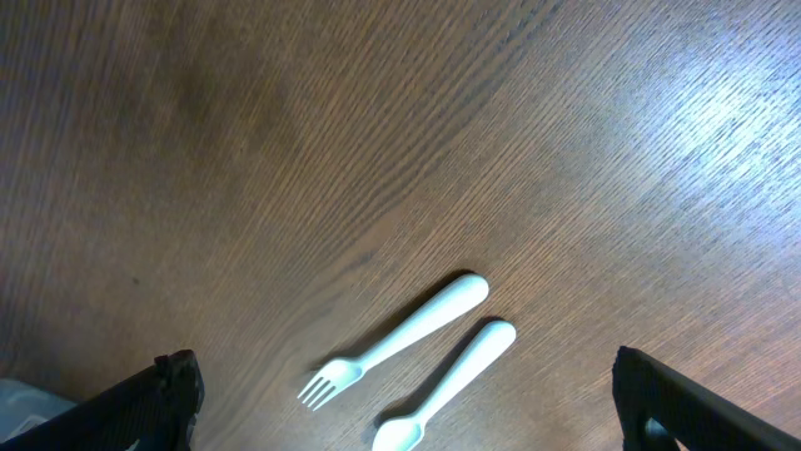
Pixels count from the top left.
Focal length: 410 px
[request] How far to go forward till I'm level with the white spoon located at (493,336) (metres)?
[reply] ~0.136 m.
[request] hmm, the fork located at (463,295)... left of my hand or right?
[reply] Right.
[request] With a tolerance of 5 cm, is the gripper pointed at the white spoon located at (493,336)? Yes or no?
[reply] No.
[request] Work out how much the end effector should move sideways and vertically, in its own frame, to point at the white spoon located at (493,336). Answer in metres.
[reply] 0.061 m right; 0.103 m down.
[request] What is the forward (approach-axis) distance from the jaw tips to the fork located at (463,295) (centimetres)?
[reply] ~13.5 cm.
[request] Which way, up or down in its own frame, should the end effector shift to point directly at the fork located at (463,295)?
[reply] Down.
